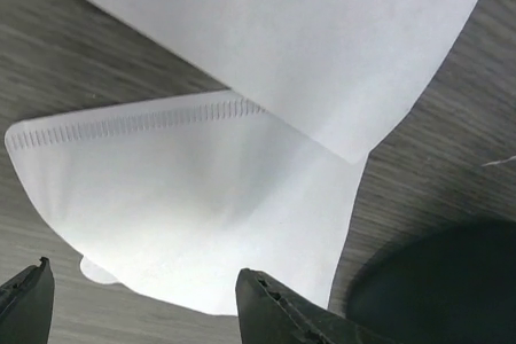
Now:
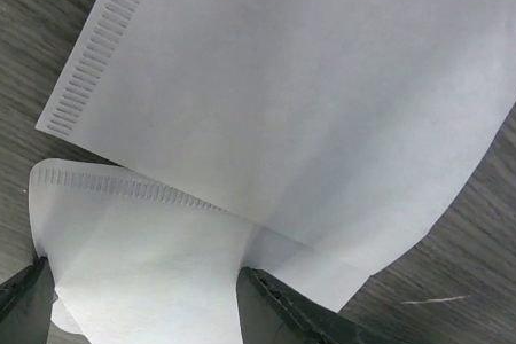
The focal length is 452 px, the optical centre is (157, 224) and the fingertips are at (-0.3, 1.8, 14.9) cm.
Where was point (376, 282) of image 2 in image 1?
[453, 144]
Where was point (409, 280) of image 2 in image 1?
[489, 136]
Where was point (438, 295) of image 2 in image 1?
out of view
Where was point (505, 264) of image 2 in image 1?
out of view
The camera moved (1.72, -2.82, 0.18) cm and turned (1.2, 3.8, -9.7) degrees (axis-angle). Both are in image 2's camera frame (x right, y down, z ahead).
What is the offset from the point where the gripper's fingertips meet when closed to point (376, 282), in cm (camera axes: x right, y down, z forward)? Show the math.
Same point in image 1: (453, 144)
Lens distortion: small
With the camera's turn undone = (453, 144) rotated by (-1.2, -3.8, 9.7) degrees = (419, 203)
Shift in y = 203 - 282 = -79 px
Pixels from centre = 203 - 224 = -21 px
Depth = (focal length * move down - pixels from centre * move ahead) / shift = (452 * (-2.82) - (-21) * 0.18) / (-79) = (-1274.64 - (-3.78)) / (-79) = -1270.86 / (-79) = 16.1 cm
Right of the camera = (x - centre x) * depth / focal length = (376 - 157) * 16.1 / 452 = 7.8 cm
Down from the camera = (y - centre y) * depth / focal length = (282 - 224) * 16.1 / 452 = 2.1 cm
Offset = (right, down, depth) - fingertips = (7.8, 2.1, 16.1) - (-0.3, 1.8, 14.9) = (8.1, 0.3, 1.2) cm
Between the fingers? no
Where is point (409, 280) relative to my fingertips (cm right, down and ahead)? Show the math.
Same point in image 1: (489, 136)
Lens distortion: small
With the camera's turn undone = (489, 136) rotated by (-1.2, -3.8, 9.7) degrees = (453, 201)
Shift in y = 201 - 280 = -79 px
Pixels from centre = 201 - 224 = -23 px
Depth = (focal length * move down - pixels from centre * move ahead) / shift = (452 * (-2.82) - (-23) * 0.18) / (-79) = (-1274.64 - (-4.14)) / (-79) = -1270.5 / (-79) = 16.1 cm
Right of the camera = (x - centre x) * depth / focal length = (409 - 157) * 16.1 / 452 = 9.0 cm
Down from the camera = (y - centre y) * depth / focal length = (280 - 224) * 16.1 / 452 = 2.0 cm
Offset = (right, down, depth) - fingertips = (9.0, 2.0, 16.1) - (-0.3, 1.8, 14.9) = (9.3, 0.2, 1.2) cm
Between the fingers? no
